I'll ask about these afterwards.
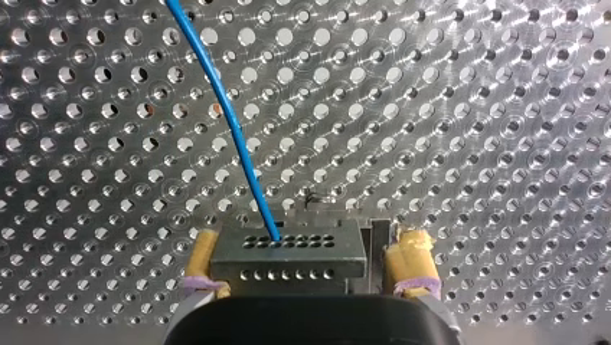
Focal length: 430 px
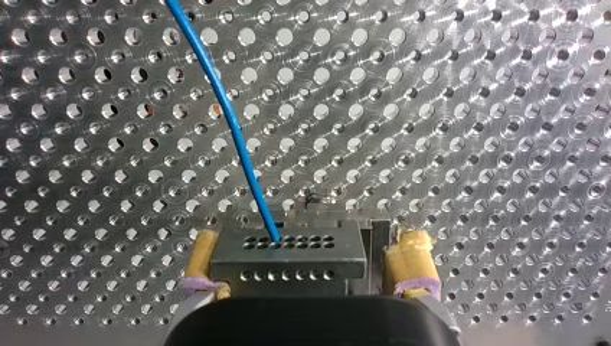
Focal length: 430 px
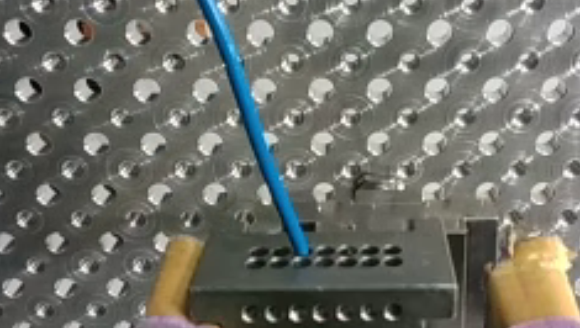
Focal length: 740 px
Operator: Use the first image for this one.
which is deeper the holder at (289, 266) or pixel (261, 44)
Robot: Pixel (261, 44) is more distant.
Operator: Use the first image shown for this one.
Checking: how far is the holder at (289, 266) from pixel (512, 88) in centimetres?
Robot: roughly 19.7 cm
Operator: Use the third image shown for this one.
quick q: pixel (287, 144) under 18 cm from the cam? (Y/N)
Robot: N
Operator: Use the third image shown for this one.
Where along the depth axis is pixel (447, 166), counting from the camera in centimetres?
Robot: The depth is 27.7 cm.
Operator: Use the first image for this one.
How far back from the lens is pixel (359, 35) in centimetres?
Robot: It's about 24.2 cm away.
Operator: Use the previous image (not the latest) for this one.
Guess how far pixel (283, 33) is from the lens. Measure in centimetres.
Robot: Close to 24.1 cm.
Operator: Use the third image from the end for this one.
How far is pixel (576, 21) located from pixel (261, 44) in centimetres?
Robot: 17.7 cm or so.
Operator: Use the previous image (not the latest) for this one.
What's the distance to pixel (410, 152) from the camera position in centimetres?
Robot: 27.2 cm, roughly.
